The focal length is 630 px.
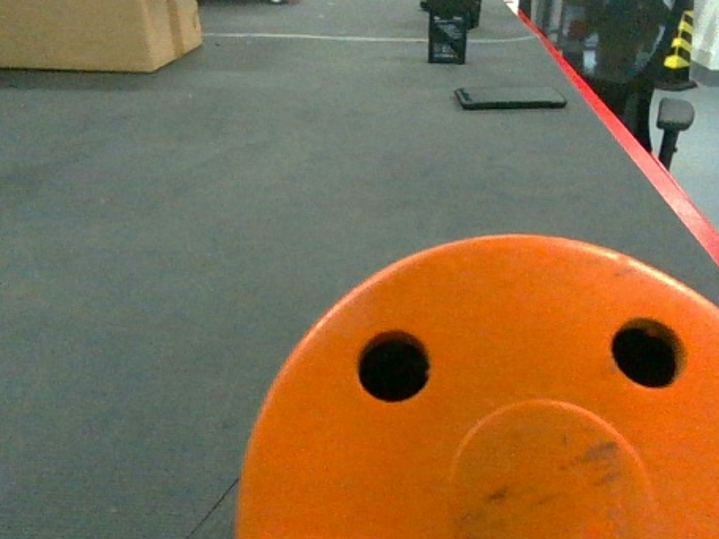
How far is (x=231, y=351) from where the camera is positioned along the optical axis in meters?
0.46

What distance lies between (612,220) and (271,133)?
0.47 metres

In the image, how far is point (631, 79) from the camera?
1.79 meters

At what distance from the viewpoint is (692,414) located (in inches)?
3.05

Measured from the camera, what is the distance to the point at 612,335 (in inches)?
3.27

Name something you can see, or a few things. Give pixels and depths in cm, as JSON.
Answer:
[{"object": "orange cap", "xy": [553, 460], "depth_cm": 7.7}]

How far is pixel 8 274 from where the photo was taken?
0.56 metres

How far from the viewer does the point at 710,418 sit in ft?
0.25

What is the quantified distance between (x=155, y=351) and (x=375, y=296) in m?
0.41

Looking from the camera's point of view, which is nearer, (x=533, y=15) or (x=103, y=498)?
(x=103, y=498)

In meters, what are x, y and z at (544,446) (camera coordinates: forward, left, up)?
(0.078, -0.023, -0.022)

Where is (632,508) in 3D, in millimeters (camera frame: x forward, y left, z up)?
(74, -33, -29)

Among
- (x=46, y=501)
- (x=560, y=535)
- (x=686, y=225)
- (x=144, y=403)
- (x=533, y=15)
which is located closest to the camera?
(x=560, y=535)

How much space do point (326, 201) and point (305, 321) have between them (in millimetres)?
227

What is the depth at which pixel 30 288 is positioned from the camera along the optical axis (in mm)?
546

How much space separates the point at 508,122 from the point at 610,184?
0.778 ft

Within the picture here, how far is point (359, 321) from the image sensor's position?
8.7cm

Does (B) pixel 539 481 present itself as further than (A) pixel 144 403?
No
